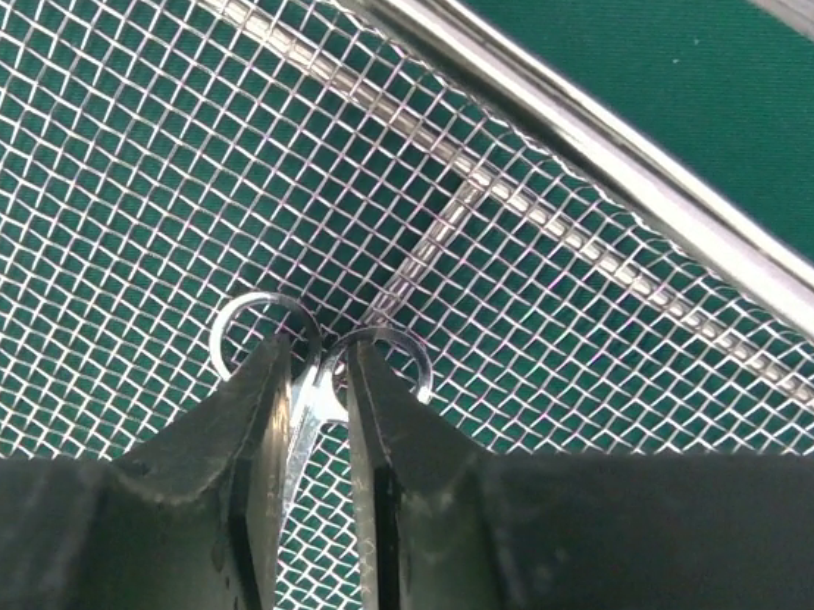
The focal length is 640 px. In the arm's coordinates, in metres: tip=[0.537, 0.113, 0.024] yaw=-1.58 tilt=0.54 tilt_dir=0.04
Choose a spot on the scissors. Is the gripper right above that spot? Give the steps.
Scissors: at (316, 410)
Spot straight below the gripper: (316, 351)
Gap right in the image: about 0.000 m
Gap up in the image: about -0.017 m
Image right, in the arm's axes = (cos(yaw), sin(yaw)) = (cos(-1.58), sin(-1.58)) = (-0.009, -1.000)
Image up, in the arm's axes = (-sin(yaw), cos(yaw)) = (1.000, -0.009)
Move = gap right * image right + gap up * image up = 0.000 * (-0.009, -1.000) + (-0.017) * (1.000, -0.009) = (-0.017, 0.000) m
Goal = tip + move = (0.537, 0.113) + (-0.017, 0.000) = (0.520, 0.113) m
Distance to move = sqrt((-0.017)^2 + 0.000^2) = 0.017 m
Lined up (within 0.02 m)? 0.017 < 0.02, so yes
